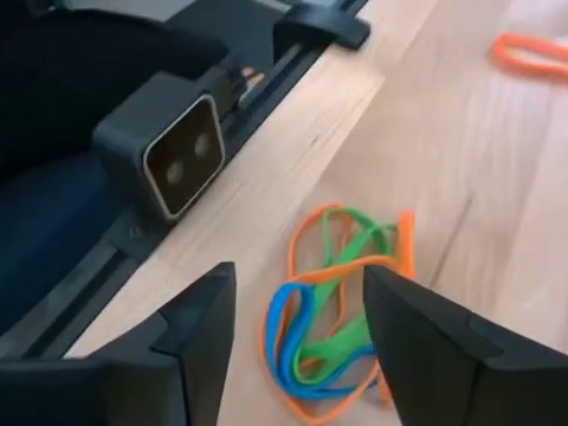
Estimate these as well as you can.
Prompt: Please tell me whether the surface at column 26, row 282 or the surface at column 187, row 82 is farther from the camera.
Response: the surface at column 26, row 282

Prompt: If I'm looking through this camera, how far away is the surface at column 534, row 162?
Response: about 20.5 cm

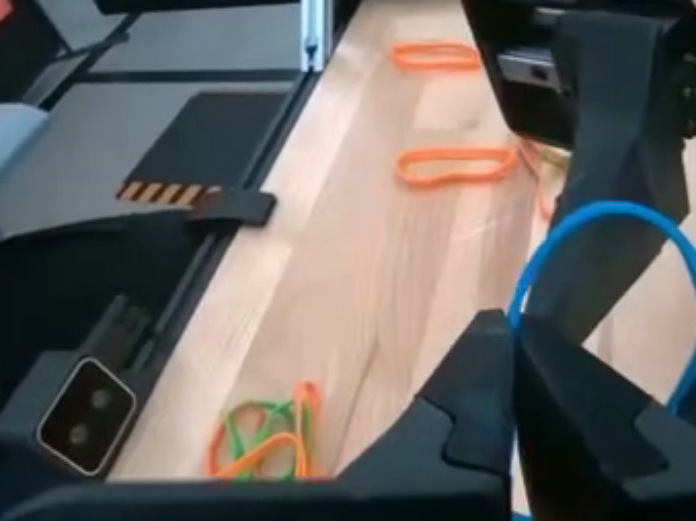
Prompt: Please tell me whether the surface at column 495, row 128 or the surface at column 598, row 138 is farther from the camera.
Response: the surface at column 495, row 128

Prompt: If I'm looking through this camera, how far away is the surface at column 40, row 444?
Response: about 30.7 cm

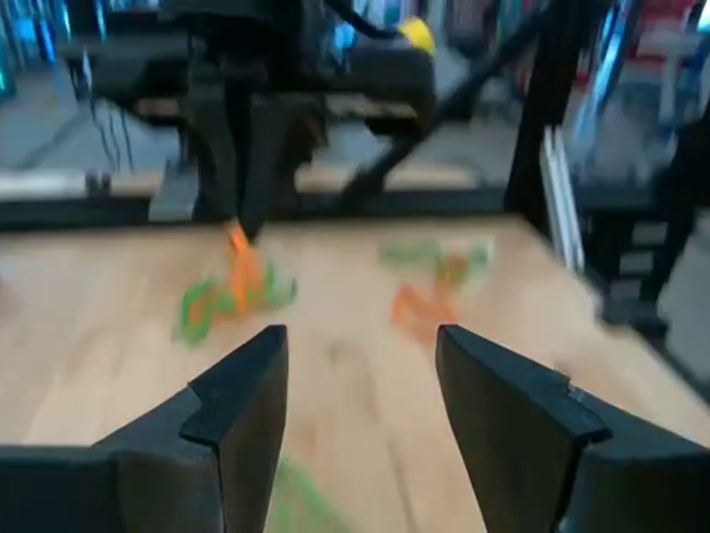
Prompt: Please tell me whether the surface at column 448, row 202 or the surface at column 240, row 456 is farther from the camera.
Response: the surface at column 448, row 202

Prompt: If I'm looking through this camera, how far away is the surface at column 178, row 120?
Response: about 29.3 cm

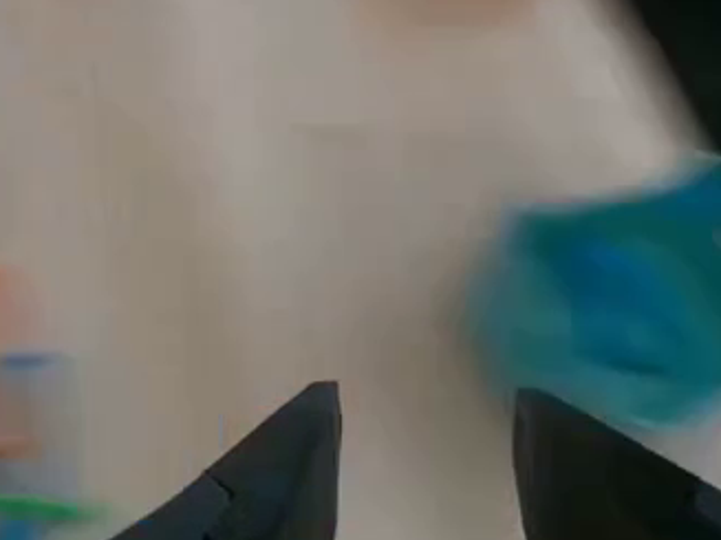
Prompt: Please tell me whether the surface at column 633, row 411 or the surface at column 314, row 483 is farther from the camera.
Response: the surface at column 633, row 411

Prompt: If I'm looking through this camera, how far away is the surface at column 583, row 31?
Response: about 45.1 cm

